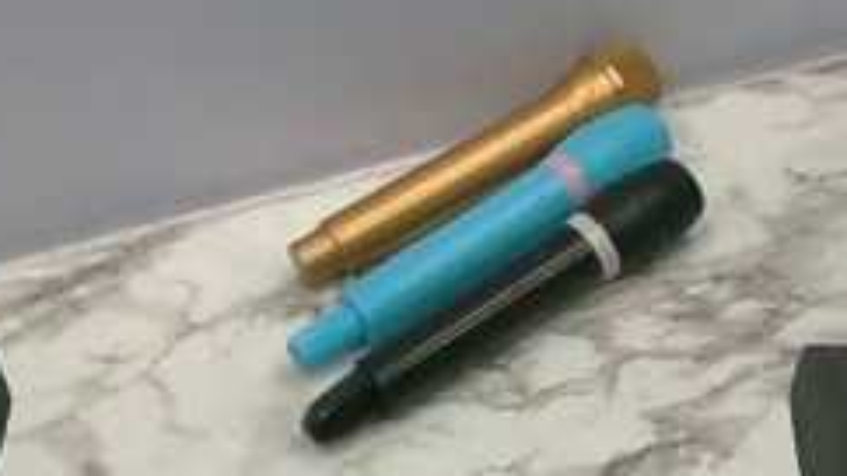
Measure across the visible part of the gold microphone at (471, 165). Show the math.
Real size ≈ 23.0 cm
Opposite edges: (294, 267), (649, 63)
Size in pixels = sqrt((649 - 294)^2 + (267 - 63)^2) = 409 px
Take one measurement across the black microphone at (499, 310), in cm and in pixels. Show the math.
Real size ≈ 23.2 cm
Opposite edges: (312, 435), (694, 181)
Size in pixels = sqrt((694 - 312)^2 + (435 - 181)^2) = 459 px
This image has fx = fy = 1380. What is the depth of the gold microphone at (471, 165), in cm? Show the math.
Distance = focal length * real size / size in pixels = 1380 * 23.0 / 409 = 77.6 cm
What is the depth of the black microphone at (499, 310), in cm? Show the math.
Distance = focal length * real size / size in pixels = 1380 * 23.2 / 459 = 69.8 cm
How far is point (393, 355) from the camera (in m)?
0.65
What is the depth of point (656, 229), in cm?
69.2
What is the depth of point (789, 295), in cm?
69.2
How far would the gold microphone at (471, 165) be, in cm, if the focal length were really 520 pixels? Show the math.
Distance = focal length * real size / size in pixels = 520 * 23.0 / 409 = 29.2 cm
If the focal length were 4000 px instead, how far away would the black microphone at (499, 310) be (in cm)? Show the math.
Distance = focal length * real size / size in pixels = 4000 * 23.2 / 459 = 202.2 cm
